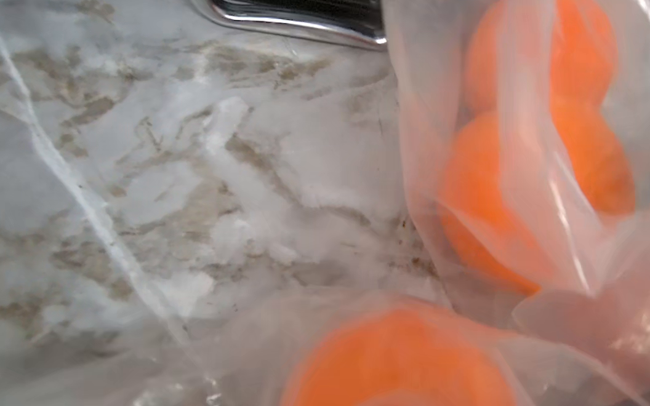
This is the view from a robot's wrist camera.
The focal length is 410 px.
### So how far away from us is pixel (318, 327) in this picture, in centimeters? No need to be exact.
16

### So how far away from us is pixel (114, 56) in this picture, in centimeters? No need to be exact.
19

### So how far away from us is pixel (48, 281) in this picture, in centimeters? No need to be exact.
15

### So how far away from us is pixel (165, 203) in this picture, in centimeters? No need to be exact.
17

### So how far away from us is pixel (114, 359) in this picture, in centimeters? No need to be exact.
14

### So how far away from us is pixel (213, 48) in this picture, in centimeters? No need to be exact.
20

